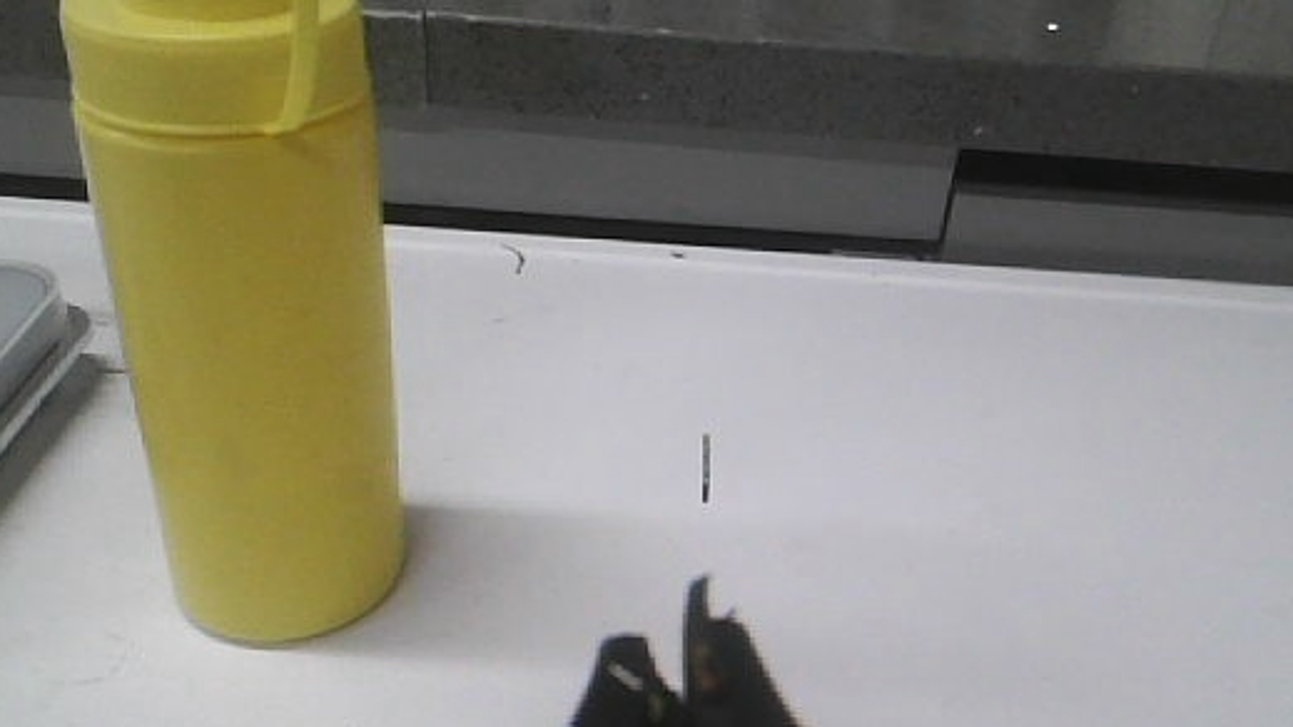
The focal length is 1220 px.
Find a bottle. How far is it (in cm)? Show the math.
Location: (222, 105)
Edge pixels: (106, 248), (377, 210)
Span in pixels = √((377 − 106)² + (248 − 210)²) = 274 px
True span ≈ 5.8 cm
Depth = focal length × true span / span in pixels = 1220 × 5.8 / 274 = 25.8 cm
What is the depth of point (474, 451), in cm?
40.7
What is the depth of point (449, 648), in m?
0.33
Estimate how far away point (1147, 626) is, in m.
0.36
